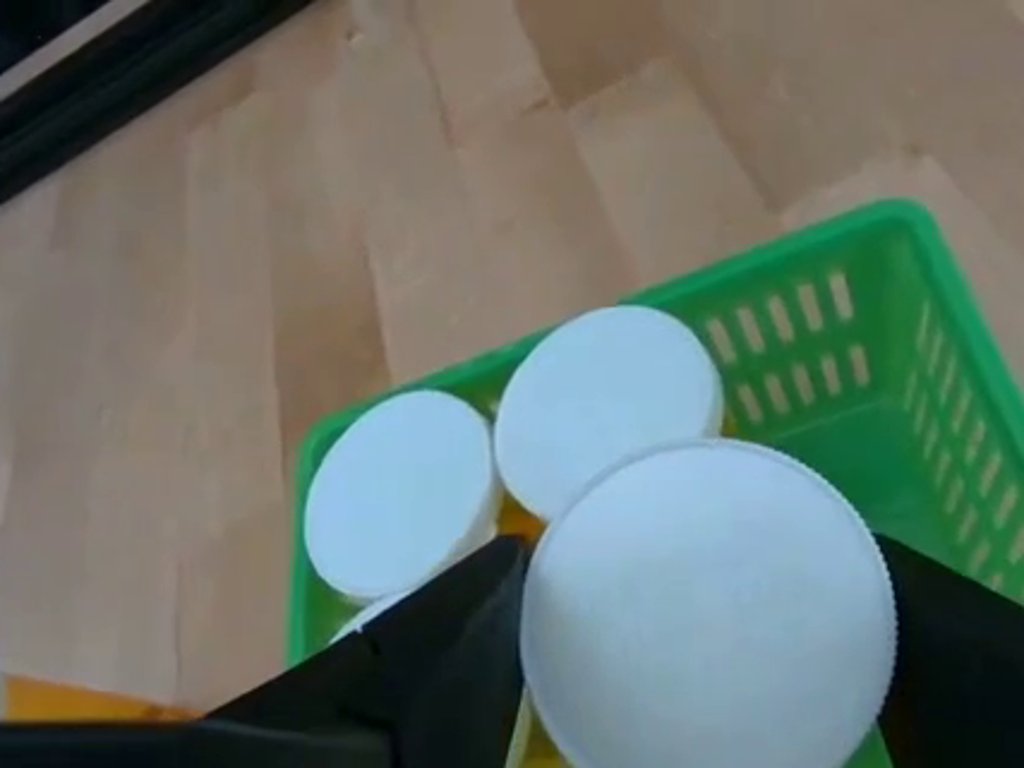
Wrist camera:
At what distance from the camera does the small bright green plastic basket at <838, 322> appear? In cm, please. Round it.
18

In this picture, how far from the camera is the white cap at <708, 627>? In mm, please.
88

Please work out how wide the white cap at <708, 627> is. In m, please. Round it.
0.04

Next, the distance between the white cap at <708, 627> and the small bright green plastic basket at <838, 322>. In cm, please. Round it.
11

